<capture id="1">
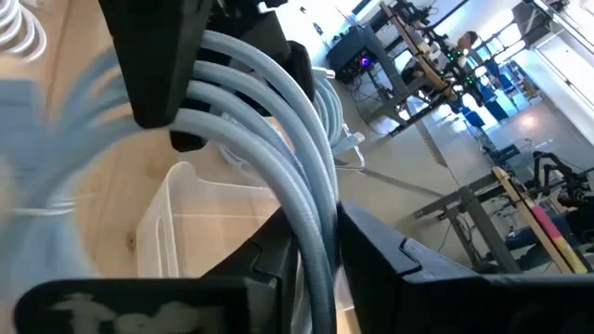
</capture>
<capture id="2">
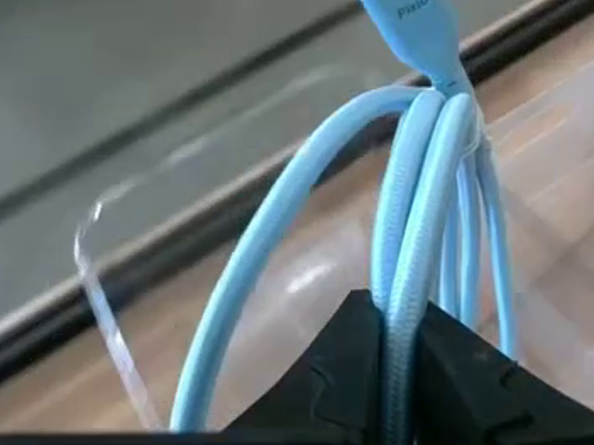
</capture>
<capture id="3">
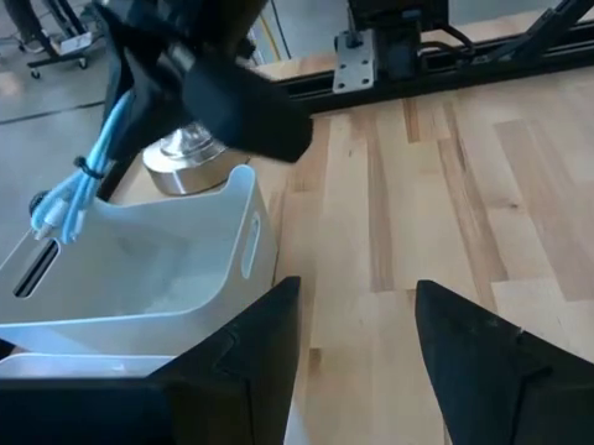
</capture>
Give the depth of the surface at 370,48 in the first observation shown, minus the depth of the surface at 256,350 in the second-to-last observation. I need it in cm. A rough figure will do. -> 305 cm
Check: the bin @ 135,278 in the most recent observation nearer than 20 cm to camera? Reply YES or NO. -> NO
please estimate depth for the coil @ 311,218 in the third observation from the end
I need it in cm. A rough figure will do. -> 9 cm
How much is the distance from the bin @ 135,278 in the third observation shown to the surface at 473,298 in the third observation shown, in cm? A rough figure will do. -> 30 cm
